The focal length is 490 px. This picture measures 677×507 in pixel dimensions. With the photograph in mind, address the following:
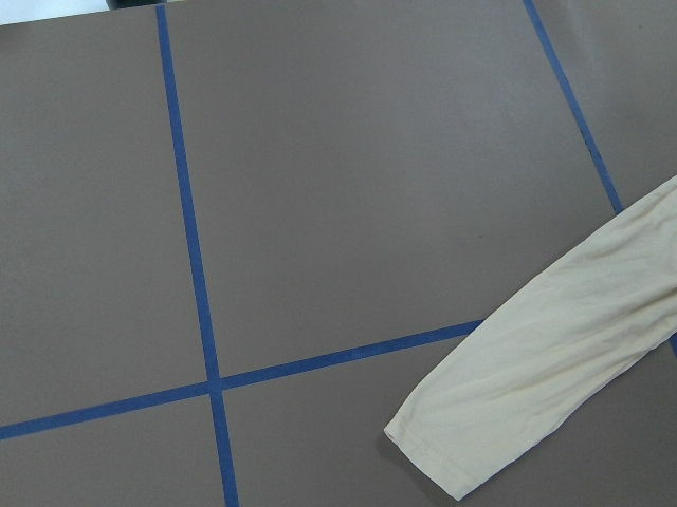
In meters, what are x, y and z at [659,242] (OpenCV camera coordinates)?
(0.303, -0.013, 0.464)

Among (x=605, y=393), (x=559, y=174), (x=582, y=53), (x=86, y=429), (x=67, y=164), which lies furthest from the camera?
(x=582, y=53)

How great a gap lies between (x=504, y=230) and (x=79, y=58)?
1.472ft

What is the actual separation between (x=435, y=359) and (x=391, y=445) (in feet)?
0.259

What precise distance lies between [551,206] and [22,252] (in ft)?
1.582

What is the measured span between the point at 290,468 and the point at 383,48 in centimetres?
41.7

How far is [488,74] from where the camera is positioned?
516 millimetres

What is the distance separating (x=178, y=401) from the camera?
395mm

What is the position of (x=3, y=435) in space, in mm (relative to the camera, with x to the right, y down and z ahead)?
(-260, 139, 379)

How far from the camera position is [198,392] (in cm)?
39.9

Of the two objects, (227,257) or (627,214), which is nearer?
(227,257)

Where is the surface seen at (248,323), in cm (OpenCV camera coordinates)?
(-7.7, 5.7, 41.9)

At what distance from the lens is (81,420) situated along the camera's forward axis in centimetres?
38.6

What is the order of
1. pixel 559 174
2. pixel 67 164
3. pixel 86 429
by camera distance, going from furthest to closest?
pixel 559 174 > pixel 67 164 > pixel 86 429

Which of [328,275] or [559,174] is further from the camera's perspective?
[559,174]

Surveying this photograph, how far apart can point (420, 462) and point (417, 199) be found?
0.757 ft

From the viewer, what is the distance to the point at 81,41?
495 mm

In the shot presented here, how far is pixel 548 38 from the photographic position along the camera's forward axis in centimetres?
53.6

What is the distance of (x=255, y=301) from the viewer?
0.425 meters

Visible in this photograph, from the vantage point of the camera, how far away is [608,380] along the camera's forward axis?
421 millimetres

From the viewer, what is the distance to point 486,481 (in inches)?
15.44

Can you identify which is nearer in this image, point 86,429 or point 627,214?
point 86,429

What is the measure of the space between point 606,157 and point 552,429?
0.898 feet
